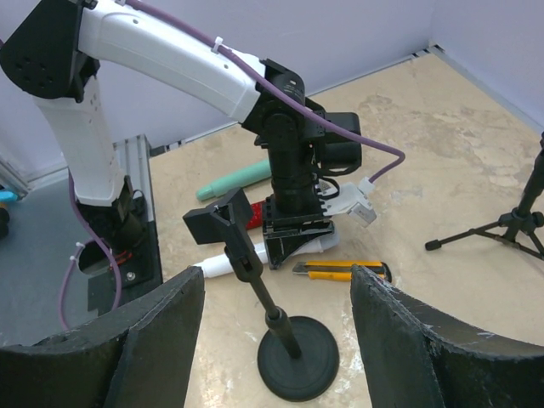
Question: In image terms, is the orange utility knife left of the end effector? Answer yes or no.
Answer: no

